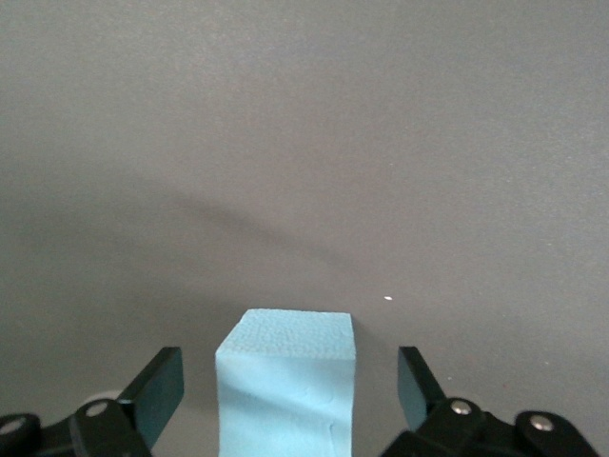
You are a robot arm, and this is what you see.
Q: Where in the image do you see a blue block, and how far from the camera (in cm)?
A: (x=286, y=382), 15.2 centimetres
